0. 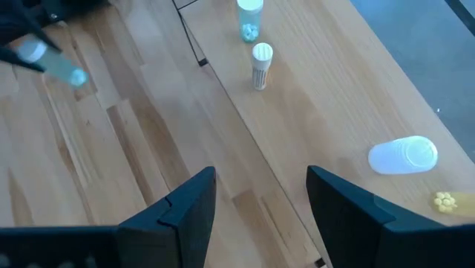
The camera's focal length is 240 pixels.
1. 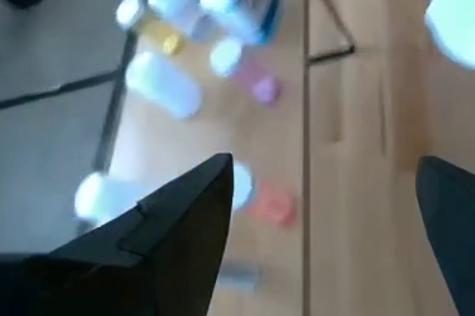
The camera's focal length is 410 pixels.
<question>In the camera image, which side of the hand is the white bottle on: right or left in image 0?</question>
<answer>Right</answer>
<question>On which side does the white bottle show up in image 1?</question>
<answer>Left</answer>
